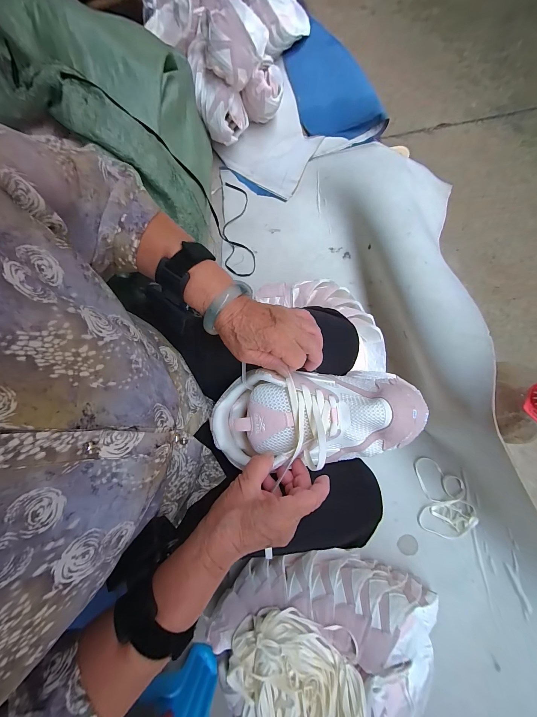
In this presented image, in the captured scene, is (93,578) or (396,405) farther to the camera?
(396,405)

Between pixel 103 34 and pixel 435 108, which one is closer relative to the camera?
pixel 103 34

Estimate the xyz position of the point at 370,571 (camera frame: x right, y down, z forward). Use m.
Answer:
(0.224, 0.465, 0.585)

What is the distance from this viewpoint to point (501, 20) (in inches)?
43.20

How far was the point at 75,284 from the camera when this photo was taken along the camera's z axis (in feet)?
0.697

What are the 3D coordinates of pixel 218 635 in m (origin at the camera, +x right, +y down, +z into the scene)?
(-0.095, 0.524, 0.507)

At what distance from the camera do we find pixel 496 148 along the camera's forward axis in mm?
946

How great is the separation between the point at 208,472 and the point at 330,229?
821 millimetres

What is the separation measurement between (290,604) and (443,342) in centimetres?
62.0

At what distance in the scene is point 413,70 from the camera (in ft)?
3.390

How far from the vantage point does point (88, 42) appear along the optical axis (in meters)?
0.482

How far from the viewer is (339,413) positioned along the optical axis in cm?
30.8

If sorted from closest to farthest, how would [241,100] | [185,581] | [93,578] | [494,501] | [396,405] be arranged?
[93,578], [185,581], [396,405], [494,501], [241,100]

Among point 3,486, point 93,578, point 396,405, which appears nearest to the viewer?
point 3,486

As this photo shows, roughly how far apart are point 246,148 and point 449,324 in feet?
2.985

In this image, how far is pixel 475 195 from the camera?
0.902m

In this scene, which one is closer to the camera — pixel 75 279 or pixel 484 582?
pixel 75 279

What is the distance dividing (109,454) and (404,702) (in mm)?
869

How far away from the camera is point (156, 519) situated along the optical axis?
28.4cm

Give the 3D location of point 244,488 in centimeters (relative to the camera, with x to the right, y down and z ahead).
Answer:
(-2.2, 12.3, 25.4)

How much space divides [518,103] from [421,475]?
1368 mm

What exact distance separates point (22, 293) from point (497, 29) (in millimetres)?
1909

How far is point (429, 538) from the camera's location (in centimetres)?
67.6
